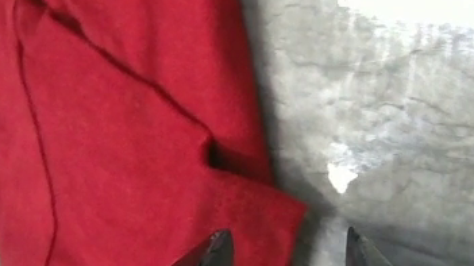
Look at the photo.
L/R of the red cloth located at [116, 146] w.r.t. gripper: Left.
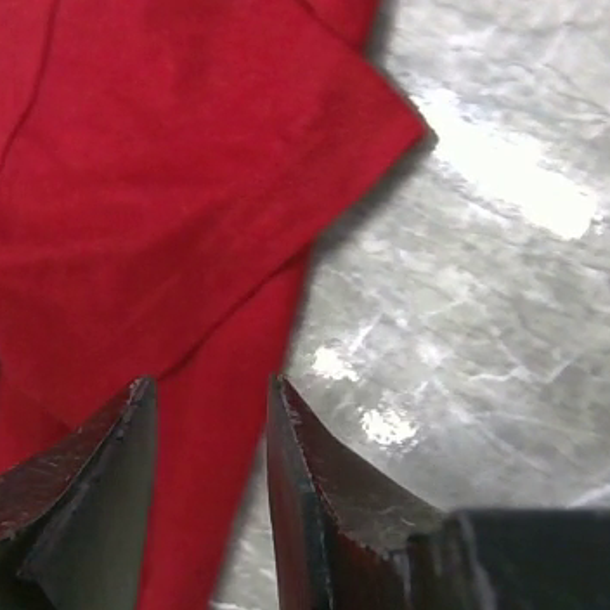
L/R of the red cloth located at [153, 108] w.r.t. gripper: Left.
